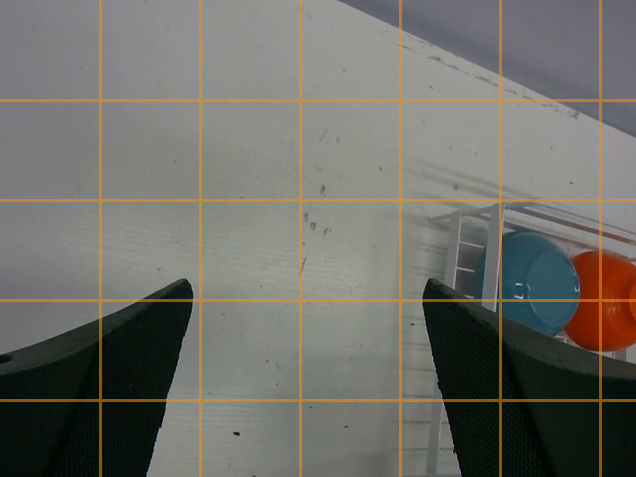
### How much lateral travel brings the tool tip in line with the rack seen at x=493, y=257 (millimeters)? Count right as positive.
150

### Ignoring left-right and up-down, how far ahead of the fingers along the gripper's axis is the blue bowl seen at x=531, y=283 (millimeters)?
125

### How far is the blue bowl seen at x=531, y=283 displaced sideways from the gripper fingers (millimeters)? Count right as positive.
199

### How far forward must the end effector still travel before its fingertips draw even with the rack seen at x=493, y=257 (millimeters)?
124

